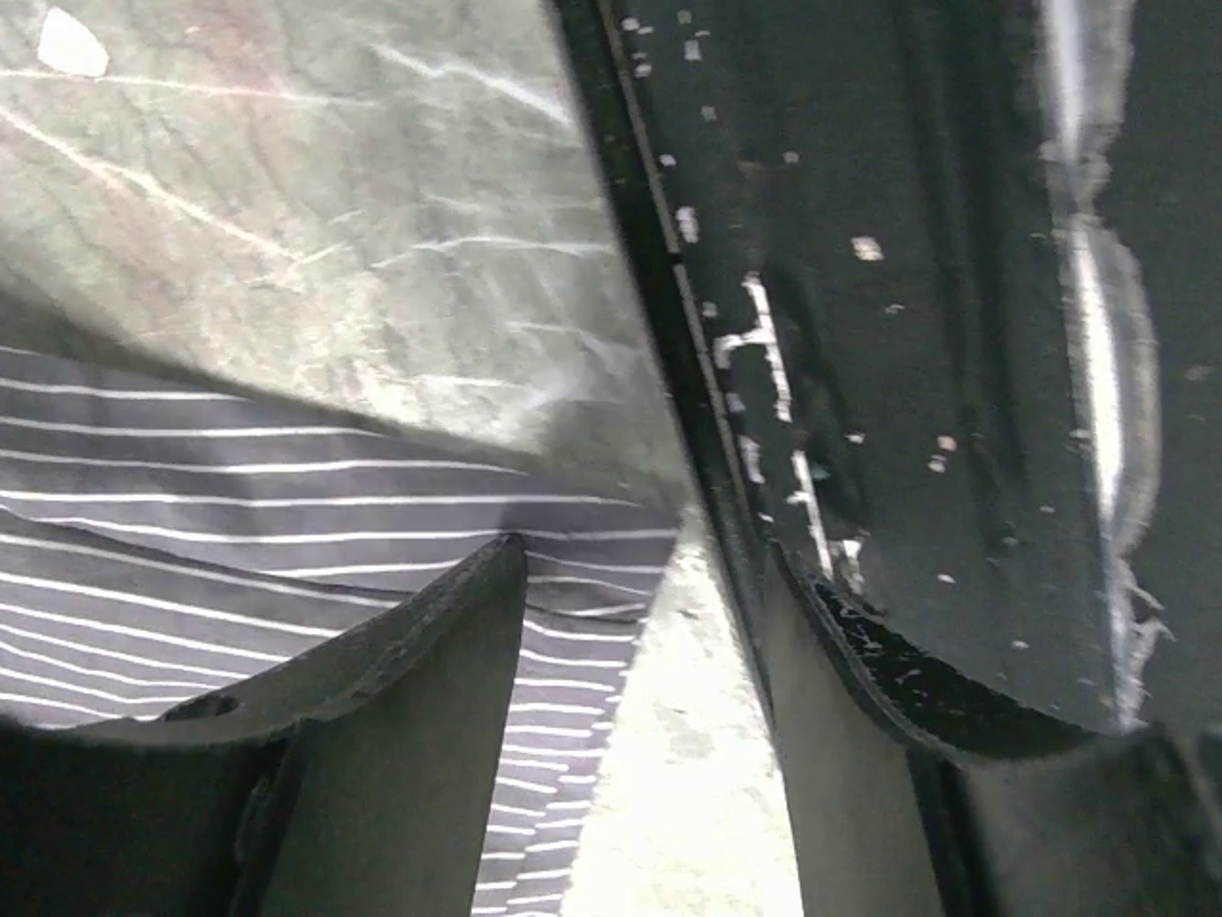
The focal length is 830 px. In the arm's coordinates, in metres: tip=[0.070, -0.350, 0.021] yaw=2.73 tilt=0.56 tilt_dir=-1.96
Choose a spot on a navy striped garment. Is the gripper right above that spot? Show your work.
Navy striped garment: pixel (136, 530)
Spot straight below the gripper: (646, 539)
Offset right in the image ~ -0.095 m
Offset up in the image ~ 0.002 m
Image right, in the arm's axes = (cos(yaw), sin(yaw)) = (cos(2.73), sin(2.73)) = (-0.916, 0.400)
Image up, in the arm's axes = (-sin(yaw), cos(yaw)) = (-0.400, -0.916)
Move = offset right * image right + offset up * image up = -0.095 * (-0.916, 0.400) + 0.002 * (-0.400, -0.916) = (0.086, -0.040) m
Target = tip + move = (0.070, -0.350) + (0.086, -0.040) = (0.156, -0.390) m
Length of the move = sqrt(0.086**2 + (-0.040)**2) = 0.095 m
Lined up (within 0.02 m)? 0.095 >= 0.02, so no
